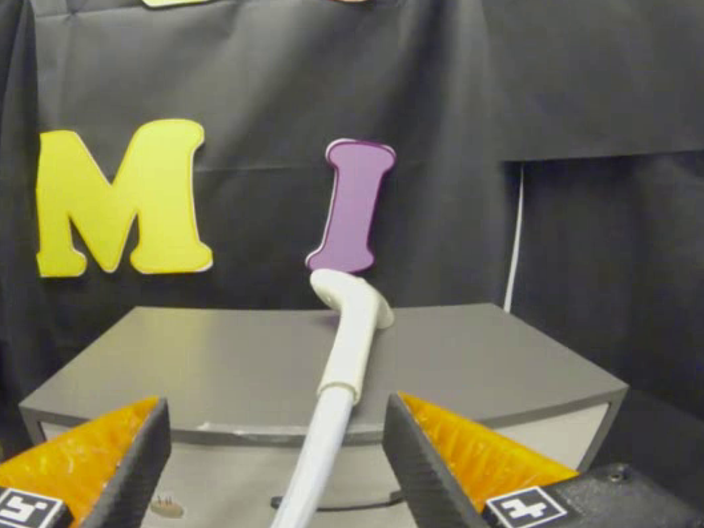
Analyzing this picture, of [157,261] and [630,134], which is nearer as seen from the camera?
[630,134]

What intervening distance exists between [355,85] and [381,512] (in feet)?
2.607

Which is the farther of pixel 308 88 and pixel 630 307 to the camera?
pixel 308 88

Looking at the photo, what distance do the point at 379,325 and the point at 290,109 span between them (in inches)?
19.76

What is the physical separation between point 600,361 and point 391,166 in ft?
1.950

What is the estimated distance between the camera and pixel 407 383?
373 mm

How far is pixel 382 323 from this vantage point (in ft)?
1.732

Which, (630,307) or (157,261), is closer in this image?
(630,307)

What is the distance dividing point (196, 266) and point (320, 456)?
602 mm

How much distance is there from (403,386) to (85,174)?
66.0 centimetres

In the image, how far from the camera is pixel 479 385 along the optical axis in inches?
14.45

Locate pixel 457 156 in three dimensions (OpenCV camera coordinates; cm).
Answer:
(22.2, -24.8, 83.9)

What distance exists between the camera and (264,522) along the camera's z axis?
30.5cm

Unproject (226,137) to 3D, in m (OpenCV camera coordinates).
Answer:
(-0.225, -0.267, 0.733)

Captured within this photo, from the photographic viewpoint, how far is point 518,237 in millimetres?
857

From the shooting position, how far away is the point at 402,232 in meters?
0.900

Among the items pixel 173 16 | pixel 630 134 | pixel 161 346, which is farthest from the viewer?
pixel 173 16

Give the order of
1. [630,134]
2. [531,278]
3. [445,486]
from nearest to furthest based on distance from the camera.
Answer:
[445,486] → [630,134] → [531,278]

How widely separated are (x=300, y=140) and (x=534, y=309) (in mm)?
607

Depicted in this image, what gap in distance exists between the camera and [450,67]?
0.797 metres

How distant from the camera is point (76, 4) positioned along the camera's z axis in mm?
564

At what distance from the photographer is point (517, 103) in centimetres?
73.8

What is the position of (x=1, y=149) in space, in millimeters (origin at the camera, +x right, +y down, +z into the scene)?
(-355, -132, 315)
